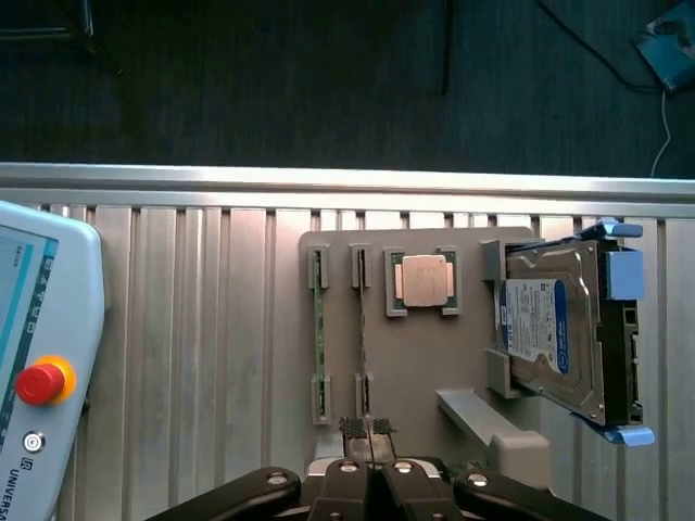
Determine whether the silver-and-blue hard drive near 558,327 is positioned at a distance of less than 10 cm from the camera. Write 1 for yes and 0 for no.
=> 0
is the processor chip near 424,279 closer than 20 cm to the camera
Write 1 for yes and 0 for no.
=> 0
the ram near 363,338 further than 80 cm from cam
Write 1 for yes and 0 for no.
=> 0
